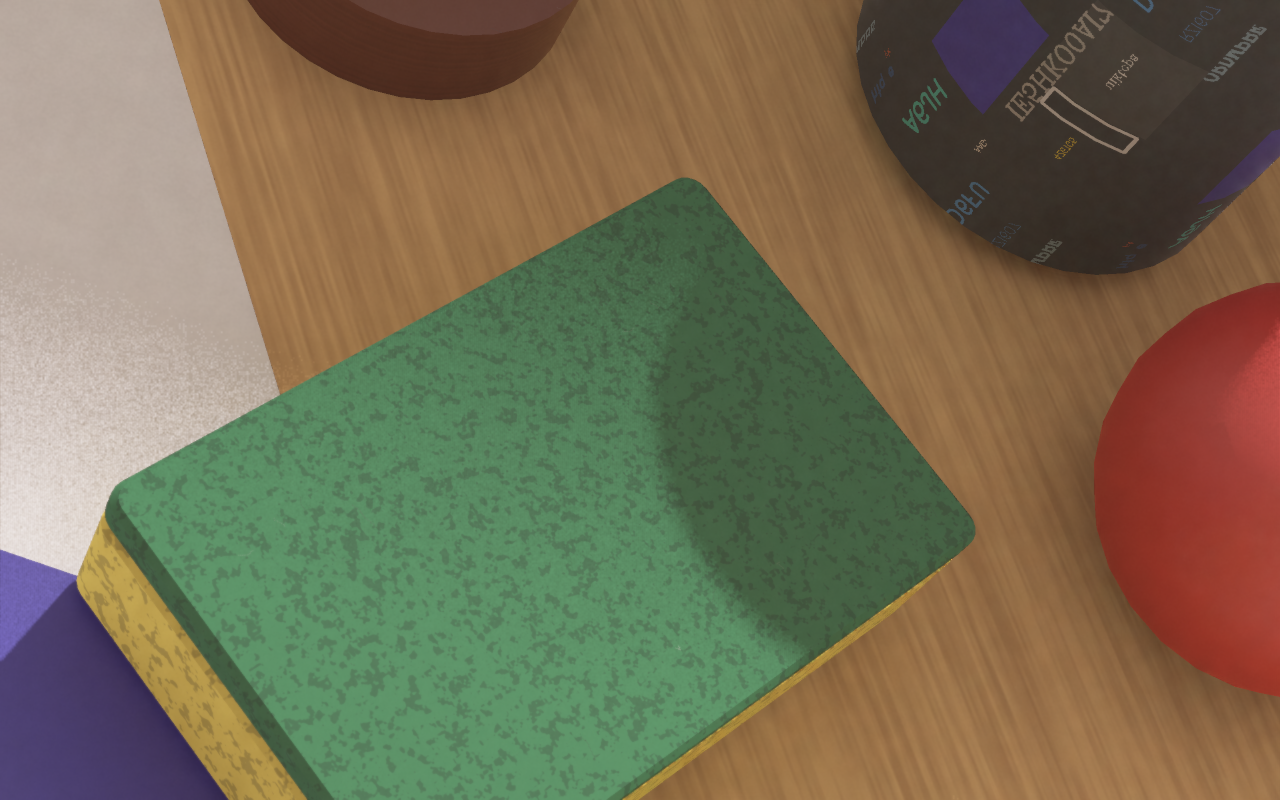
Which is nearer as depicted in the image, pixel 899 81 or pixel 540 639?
pixel 540 639

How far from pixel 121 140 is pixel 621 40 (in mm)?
95

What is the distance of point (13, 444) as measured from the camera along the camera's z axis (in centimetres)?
36.3

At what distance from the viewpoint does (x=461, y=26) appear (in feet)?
1.33

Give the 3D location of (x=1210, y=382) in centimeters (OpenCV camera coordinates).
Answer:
(8.9, -0.3, 38.5)

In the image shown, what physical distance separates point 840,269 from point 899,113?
1.20 inches

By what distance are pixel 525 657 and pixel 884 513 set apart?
0.215 feet

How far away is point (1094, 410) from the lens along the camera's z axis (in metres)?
0.44

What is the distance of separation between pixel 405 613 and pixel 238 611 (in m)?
0.02

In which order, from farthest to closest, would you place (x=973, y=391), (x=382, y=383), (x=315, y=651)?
(x=973, y=391) → (x=382, y=383) → (x=315, y=651)

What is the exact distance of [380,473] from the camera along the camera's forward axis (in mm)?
348

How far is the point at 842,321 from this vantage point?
429mm

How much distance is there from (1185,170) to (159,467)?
7.28 inches

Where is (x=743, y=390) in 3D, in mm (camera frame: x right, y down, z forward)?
(16, -1, 377)

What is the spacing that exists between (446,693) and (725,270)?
0.291 ft

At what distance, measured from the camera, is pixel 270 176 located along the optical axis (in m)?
0.40

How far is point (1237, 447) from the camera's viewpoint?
378 mm

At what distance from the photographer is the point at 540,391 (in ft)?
1.19

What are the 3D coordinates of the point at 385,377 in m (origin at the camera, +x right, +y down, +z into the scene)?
(-0.037, -0.003, 0.355)

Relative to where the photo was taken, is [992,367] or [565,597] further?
[992,367]

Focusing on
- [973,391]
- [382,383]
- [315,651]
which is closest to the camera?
[315,651]

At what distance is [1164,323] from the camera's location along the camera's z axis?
17.97 inches
